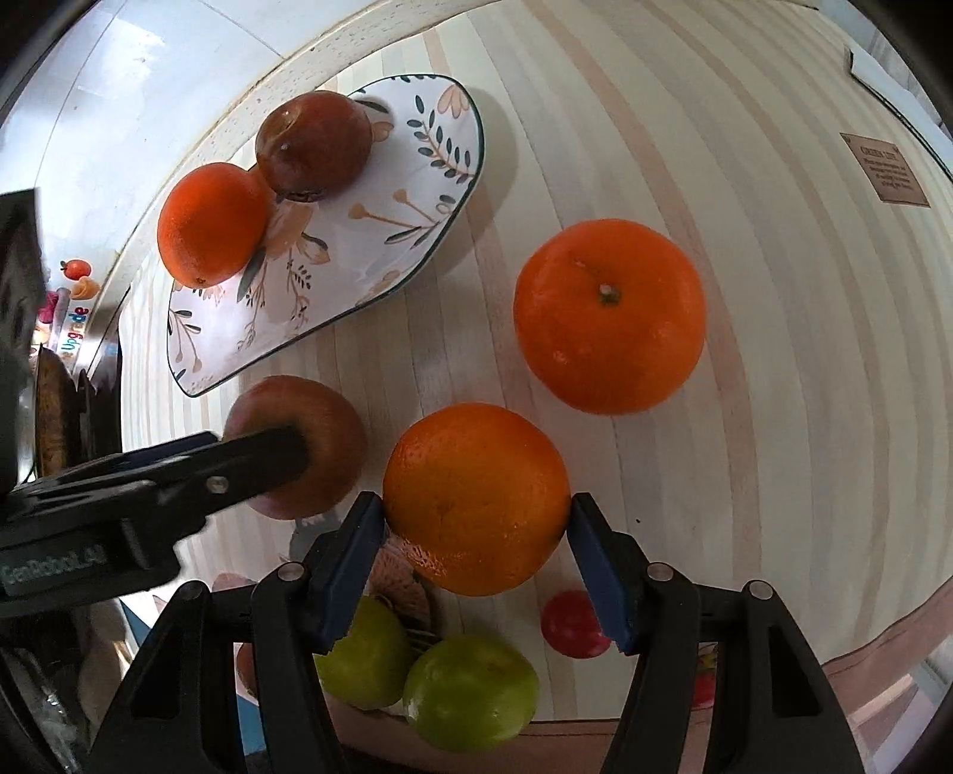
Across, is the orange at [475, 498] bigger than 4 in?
No.
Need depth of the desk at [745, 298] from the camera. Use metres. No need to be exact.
0.11 m.
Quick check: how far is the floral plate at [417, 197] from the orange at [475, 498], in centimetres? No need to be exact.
14 cm.
